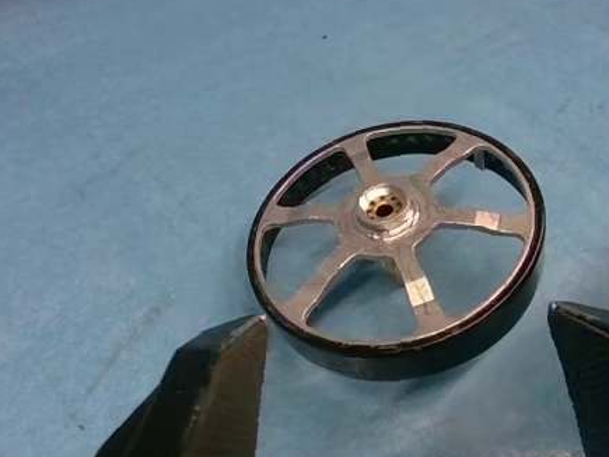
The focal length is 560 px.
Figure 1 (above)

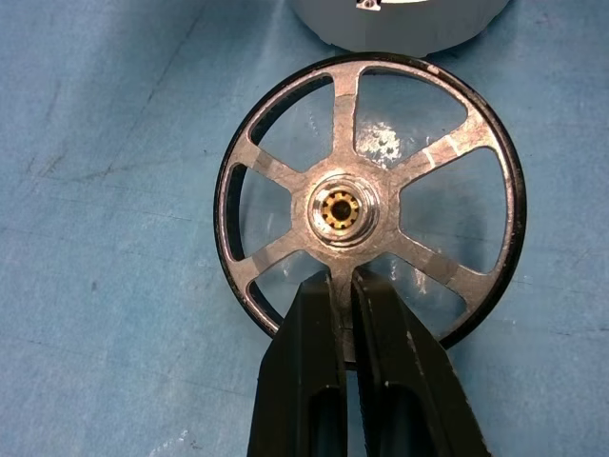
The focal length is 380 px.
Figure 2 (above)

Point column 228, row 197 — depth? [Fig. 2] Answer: The distance from the camera to point column 228, row 197 is 11.0 cm.
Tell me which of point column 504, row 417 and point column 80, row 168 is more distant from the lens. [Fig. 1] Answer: Between point column 504, row 417 and point column 80, row 168, the one lying at greater depth is point column 80, row 168.
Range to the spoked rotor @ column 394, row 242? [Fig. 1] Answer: Along the camera's viewing axis, the spoked rotor @ column 394, row 242 is 15.1 cm out.
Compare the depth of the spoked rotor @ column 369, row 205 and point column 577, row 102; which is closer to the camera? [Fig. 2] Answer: Of the spoked rotor @ column 369, row 205 and point column 577, row 102, the one in front from the camera's view is the spoked rotor @ column 369, row 205.
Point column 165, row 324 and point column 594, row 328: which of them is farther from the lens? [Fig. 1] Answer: Of the pair point column 165, row 324 and point column 594, row 328, the one farther out is point column 165, row 324.
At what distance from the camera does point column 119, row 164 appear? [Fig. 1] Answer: The distance between the camera and point column 119, row 164 comes out to 22.1 cm.
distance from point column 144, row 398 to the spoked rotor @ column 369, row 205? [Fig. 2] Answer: The straight-line distance between point column 144, row 398 and the spoked rotor @ column 369, row 205 is 10.3 cm.
